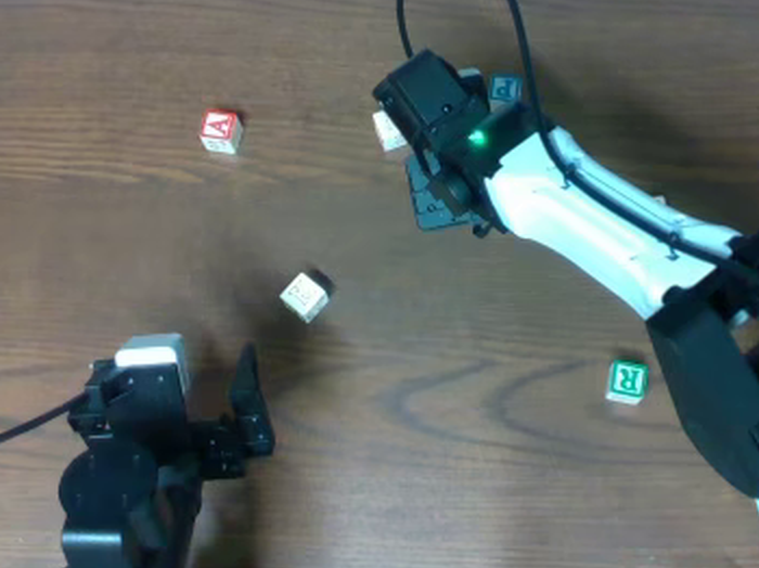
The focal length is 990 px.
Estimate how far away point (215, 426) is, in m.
0.698
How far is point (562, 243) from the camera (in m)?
0.611
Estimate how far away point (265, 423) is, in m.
0.730
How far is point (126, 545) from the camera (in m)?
0.577
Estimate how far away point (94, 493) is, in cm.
58.6
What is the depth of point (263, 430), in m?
0.735
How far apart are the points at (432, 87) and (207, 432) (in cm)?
29.3
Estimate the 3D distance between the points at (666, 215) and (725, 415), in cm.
11.9
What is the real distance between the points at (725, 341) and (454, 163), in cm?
23.9
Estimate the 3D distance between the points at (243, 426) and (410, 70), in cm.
28.8
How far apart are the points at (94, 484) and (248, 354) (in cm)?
19.3
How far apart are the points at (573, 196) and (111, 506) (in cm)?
32.7
